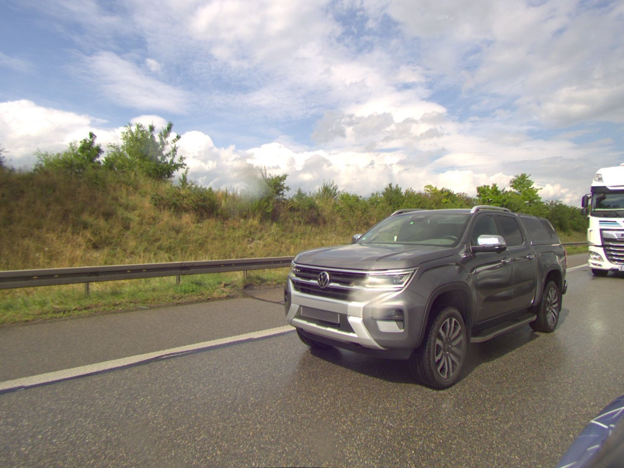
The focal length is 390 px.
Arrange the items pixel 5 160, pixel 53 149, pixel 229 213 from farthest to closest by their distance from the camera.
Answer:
pixel 229 213 → pixel 53 149 → pixel 5 160

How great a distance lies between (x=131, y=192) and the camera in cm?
1644

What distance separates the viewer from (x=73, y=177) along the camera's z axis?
16.6 m

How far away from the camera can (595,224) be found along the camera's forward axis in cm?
1407

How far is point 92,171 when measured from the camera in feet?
50.8

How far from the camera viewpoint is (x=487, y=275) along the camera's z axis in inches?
176

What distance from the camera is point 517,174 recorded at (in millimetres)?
53429

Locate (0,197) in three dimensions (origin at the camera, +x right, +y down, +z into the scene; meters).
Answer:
(-9.70, -1.09, 11.54)

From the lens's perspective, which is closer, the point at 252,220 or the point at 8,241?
the point at 8,241

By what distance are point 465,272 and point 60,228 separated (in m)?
12.6

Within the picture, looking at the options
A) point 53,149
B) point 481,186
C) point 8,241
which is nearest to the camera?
point 8,241

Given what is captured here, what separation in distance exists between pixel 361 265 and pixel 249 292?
617 centimetres

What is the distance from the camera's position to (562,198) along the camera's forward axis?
55156 mm

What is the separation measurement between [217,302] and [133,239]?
6.20 meters

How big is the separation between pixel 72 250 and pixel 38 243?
997 mm

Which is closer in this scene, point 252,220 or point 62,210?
point 62,210

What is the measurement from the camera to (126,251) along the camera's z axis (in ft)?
42.4

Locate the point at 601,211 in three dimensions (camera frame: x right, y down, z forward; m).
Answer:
(10.00, -0.74, 13.95)

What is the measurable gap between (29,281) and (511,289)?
7.70 m

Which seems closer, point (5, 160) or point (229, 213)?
point (5, 160)

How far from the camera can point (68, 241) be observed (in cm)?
1176

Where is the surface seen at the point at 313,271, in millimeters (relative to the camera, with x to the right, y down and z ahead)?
(10, 390, 4252)

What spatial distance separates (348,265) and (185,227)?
13685 millimetres
